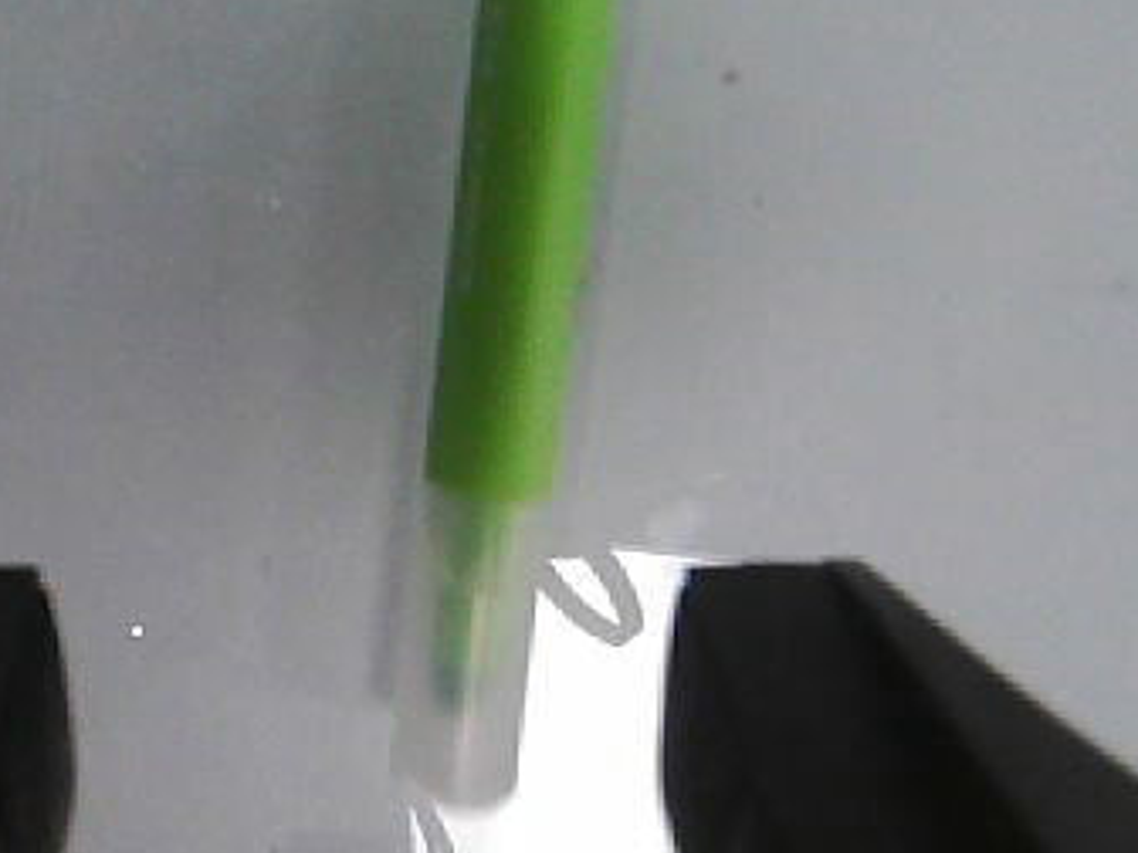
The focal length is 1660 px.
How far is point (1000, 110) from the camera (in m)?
0.21
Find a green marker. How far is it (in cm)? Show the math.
Location: (543, 49)
Edge pixels: (458, 208), (589, 223)
Apparent span = √((589 − 458)² + (223 − 208)²) = 132 px
Real span ≈ 1.6 cm
Distance from the camera = focal length × real span / apparent span = 1660 × 1.6 / 132 = 20.1 cm
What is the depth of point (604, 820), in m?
0.21
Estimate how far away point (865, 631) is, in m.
0.10
